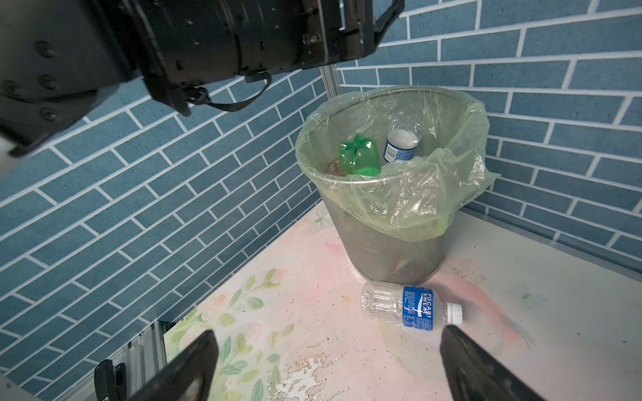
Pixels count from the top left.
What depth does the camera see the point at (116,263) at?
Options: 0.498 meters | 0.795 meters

0.498 meters

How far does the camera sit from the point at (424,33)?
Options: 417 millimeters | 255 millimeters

417 millimeters

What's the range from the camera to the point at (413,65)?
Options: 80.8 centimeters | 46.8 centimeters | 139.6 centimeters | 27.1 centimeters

46.8 centimeters

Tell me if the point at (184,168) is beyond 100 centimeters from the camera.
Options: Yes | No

No

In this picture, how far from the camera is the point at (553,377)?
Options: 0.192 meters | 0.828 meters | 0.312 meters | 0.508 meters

0.312 meters

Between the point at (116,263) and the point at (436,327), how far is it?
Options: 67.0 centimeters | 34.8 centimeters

67.0 centimeters

